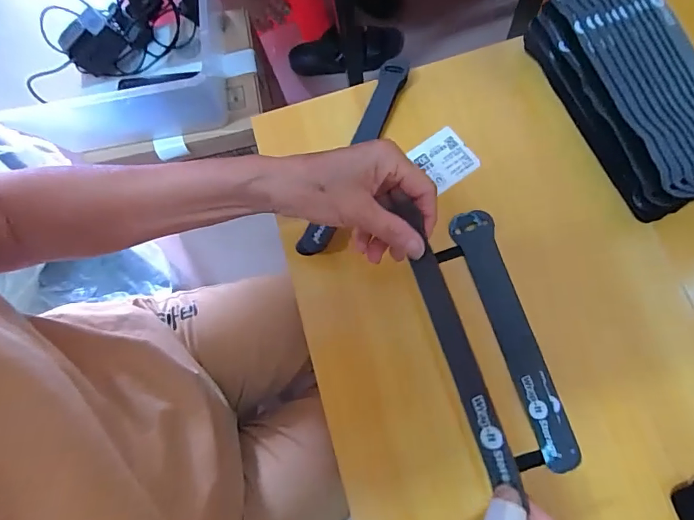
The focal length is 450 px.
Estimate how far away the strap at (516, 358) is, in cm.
35.3
